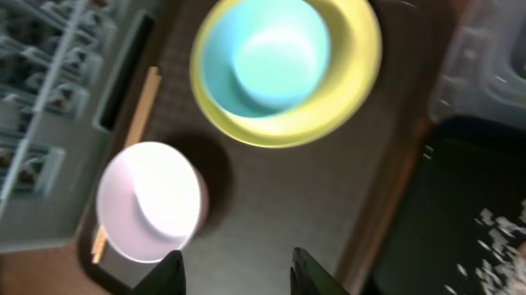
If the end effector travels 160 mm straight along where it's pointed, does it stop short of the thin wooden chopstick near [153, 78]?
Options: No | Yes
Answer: Yes
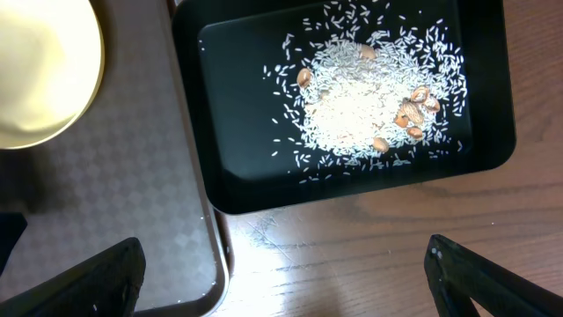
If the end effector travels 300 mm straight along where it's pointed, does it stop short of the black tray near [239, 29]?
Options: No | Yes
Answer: No
